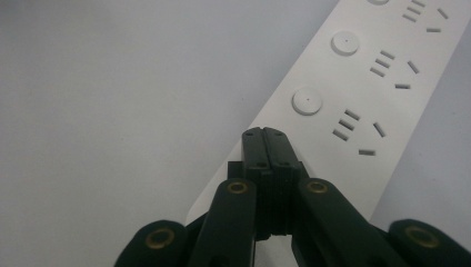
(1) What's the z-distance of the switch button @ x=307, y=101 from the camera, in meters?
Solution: About 0.120 m.
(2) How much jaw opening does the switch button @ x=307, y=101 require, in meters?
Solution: Just about 0.014 m.
